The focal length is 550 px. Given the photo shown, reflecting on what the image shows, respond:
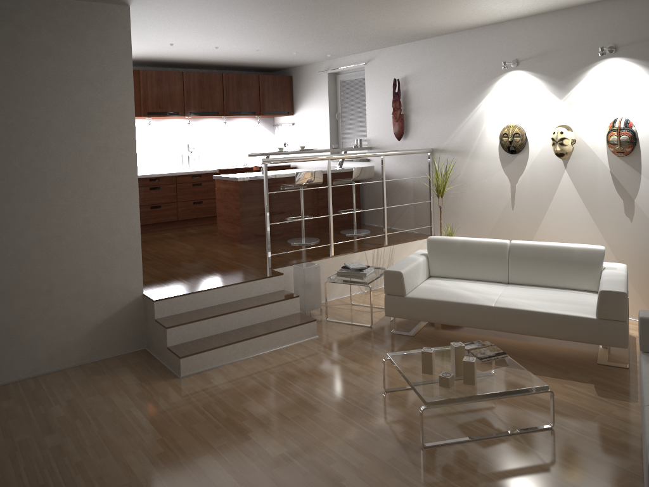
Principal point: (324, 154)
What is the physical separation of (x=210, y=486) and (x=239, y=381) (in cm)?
116

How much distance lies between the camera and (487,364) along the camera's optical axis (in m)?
3.43

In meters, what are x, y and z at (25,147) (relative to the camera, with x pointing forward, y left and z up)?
(4.05, 2.18, 0.05)

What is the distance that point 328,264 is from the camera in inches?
224

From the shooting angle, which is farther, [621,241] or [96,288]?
[621,241]

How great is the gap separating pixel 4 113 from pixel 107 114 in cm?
71

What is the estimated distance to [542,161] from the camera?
546cm

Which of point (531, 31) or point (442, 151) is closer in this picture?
point (531, 31)

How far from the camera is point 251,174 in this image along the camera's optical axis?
705 cm

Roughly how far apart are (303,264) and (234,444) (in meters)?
2.30

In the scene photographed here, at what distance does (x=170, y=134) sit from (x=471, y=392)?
640cm

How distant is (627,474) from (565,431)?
42cm

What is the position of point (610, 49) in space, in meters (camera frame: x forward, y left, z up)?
(4.86, -2.51, 0.92)

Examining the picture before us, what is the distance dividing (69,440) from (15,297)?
4.21 feet

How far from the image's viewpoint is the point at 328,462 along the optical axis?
9.48 feet

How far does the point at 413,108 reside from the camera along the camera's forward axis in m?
6.83

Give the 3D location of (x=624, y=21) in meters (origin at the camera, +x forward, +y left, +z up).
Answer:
(4.76, -2.58, 1.14)

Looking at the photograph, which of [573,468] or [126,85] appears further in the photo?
[126,85]

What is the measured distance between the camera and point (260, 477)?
279 centimetres

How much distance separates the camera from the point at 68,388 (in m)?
3.88

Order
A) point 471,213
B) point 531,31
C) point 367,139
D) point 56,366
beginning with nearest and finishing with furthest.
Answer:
point 56,366 → point 531,31 → point 471,213 → point 367,139

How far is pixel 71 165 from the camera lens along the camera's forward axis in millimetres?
4241

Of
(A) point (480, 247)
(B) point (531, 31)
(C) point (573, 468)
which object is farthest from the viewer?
(B) point (531, 31)
